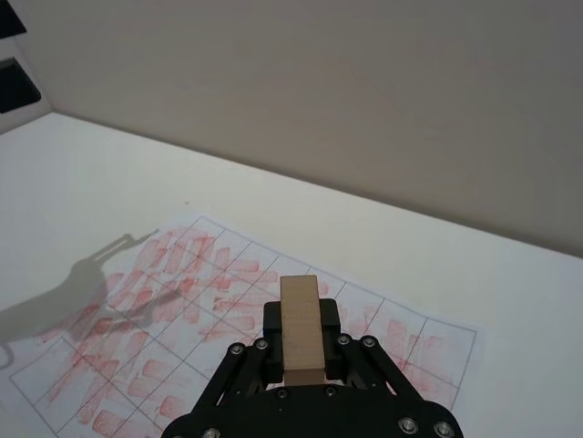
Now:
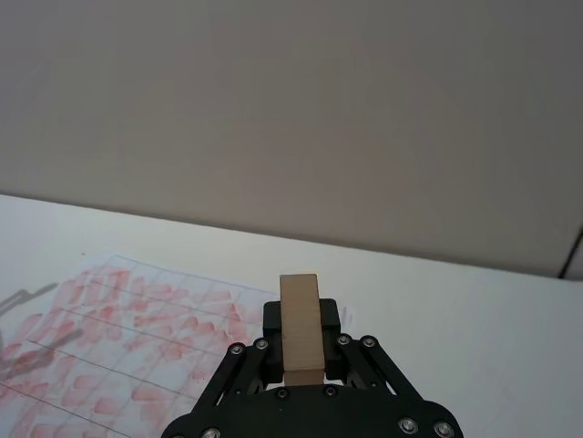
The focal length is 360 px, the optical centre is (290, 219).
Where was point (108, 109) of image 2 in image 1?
[206, 43]
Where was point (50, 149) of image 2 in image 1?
[148, 89]
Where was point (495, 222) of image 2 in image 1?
out of view
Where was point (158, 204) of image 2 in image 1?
[253, 160]
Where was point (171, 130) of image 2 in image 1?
[275, 70]
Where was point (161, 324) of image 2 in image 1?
[244, 312]
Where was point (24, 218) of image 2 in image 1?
[120, 163]
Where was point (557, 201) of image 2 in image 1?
out of view
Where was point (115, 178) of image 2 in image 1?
[210, 126]
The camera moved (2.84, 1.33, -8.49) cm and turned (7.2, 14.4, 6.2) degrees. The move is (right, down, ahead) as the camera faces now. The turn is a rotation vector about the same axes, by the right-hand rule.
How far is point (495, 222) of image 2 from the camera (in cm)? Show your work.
Same point in image 1: out of view, so can't triangulate
Estimated depth ≈ 34.1 cm
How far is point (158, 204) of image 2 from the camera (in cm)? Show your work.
Same point in image 1: (253, 160)
Lens distortion: small
Without the rotation = (253, 160) rotated by (-7.2, -14.4, -6.2) degrees = (154, 213)
Shift in y = 213 - 204 = 9 px, too small to triangulate
Estimated depth ≈ 49.3 cm
